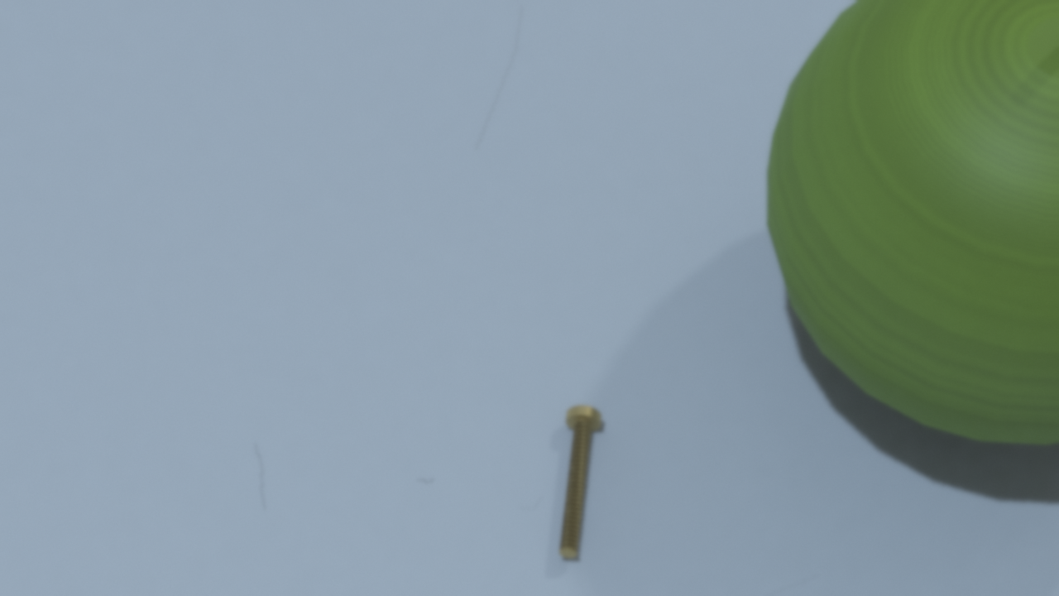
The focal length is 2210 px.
[request] Checking: how far is the bolt at (x=576, y=478) from my camera right now, in centimetres? Number only.
[reply] 35
[request] Between the bolt at (x=576, y=478) and point (x=469, y=83), what's the distance, in centimetres? Number only.
[reply] 8
[request] Along the viewing direction, how far away is point (x=1047, y=58), in centimetres? Number only.
[reply] 31
[request] Guess how far point (x=904, y=343) is from the lens. Give it in centimetres. Number only.
[reply] 31
[request] I want to know how far point (x=1023, y=130) is from the camera. Give it in centimetres. Number only.
[reply] 30
